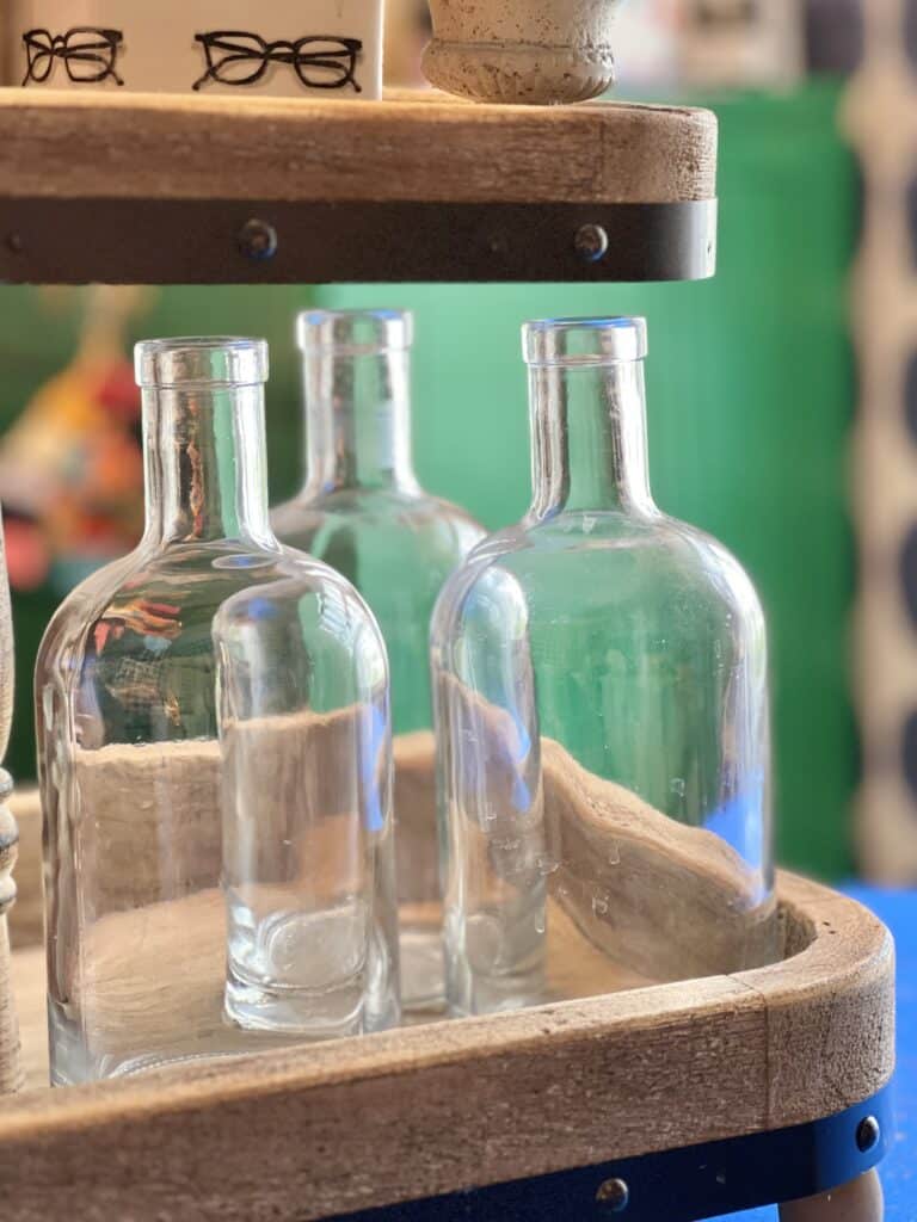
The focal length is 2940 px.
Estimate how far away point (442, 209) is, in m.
0.759
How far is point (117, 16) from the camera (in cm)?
76.8
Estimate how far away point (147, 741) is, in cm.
81.9
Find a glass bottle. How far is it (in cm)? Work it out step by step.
Position in the image: (164, 723)
Opposite edges: (109, 1072), (219, 339)
Span in the image = sqrt((219 - 109)^2 + (1072 - 339)^2) = 741 px
True span: about 20.8 cm
Depth = focal length * true span / span in the image = 2940 * 20.8 / 741 = 82.5 cm
